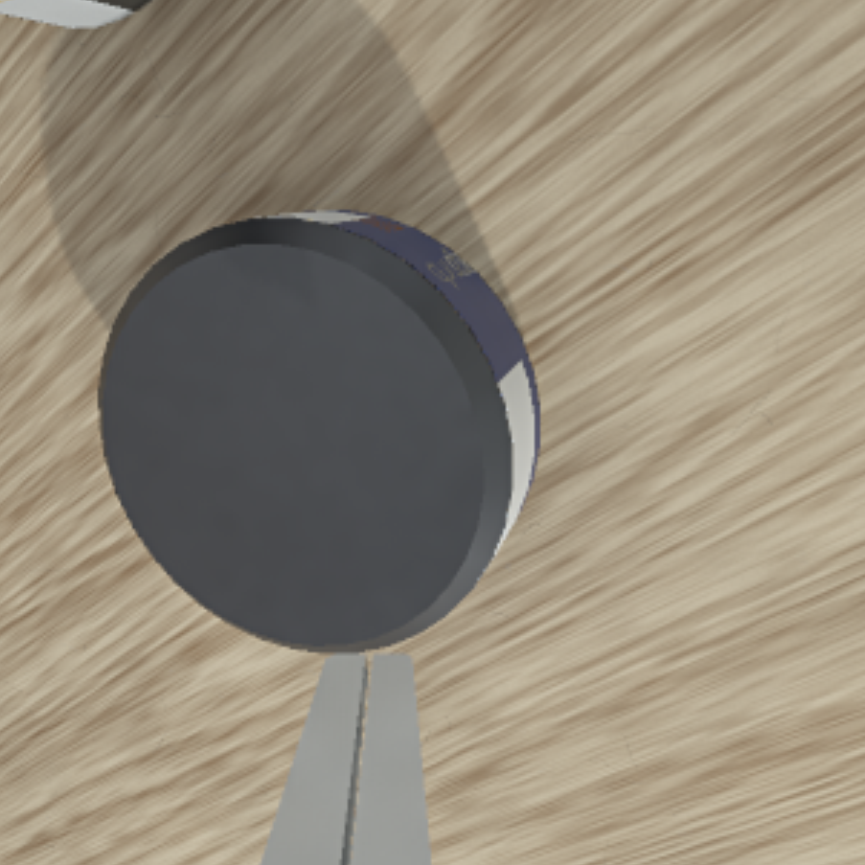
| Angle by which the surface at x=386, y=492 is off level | 0 deg |
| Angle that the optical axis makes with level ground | 66 deg |
